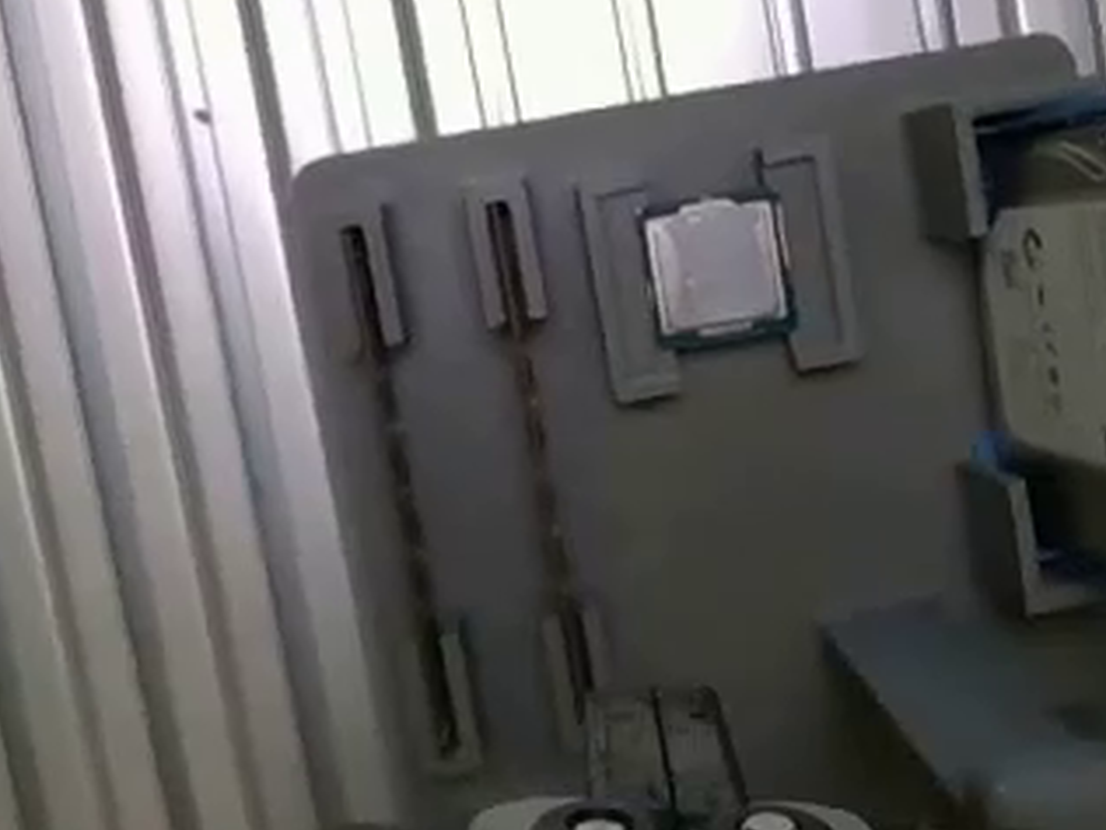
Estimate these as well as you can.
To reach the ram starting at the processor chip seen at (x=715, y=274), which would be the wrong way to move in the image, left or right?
right

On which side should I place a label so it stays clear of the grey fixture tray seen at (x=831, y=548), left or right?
left

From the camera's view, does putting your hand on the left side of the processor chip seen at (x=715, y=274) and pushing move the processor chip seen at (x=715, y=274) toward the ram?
no

